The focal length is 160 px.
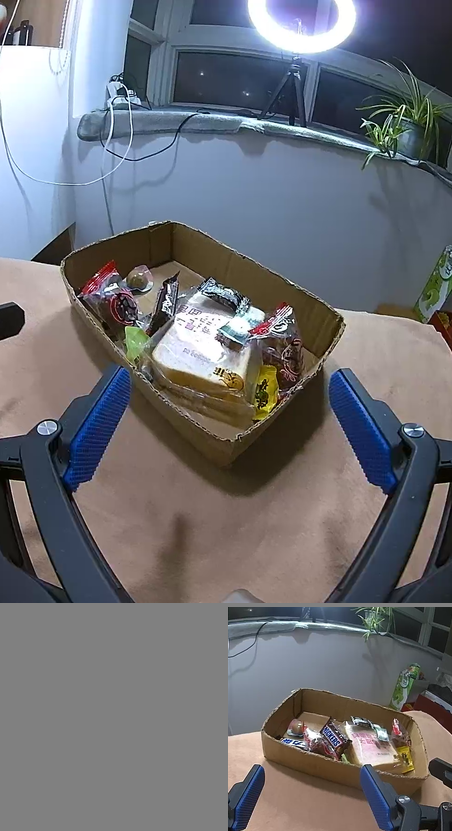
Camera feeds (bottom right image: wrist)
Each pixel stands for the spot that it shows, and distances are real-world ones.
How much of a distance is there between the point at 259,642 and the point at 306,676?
256mm

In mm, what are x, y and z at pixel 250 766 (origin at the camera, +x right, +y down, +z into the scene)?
(-141, 77, 223)

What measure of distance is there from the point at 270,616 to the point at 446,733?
4.591 feet

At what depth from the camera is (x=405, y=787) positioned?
0.21m

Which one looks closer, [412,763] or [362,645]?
[412,763]

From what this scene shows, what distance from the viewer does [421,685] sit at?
918 mm

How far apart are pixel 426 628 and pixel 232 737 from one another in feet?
7.84

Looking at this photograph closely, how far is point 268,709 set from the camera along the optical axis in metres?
0.69

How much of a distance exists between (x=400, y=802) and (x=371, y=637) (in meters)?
0.79

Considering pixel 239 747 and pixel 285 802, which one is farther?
pixel 239 747

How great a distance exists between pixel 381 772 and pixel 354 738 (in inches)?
3.41

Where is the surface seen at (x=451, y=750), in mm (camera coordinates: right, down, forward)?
(312, 81, 367)

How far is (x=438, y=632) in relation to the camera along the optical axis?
5.513 feet

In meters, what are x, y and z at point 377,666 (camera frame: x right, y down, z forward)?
(0.206, -0.281, 0.831)

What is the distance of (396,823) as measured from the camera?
6.6cm

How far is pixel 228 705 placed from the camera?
0.59 m

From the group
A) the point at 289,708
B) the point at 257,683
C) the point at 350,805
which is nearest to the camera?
the point at 350,805

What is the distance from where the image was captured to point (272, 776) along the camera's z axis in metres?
0.22

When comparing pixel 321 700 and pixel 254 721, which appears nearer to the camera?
pixel 321 700

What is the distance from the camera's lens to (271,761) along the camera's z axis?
242 mm

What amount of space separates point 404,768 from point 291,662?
575mm

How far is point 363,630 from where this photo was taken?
2.218 ft

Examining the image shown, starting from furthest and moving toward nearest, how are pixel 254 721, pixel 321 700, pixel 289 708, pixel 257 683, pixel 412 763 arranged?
1. pixel 254 721
2. pixel 257 683
3. pixel 321 700
4. pixel 289 708
5. pixel 412 763
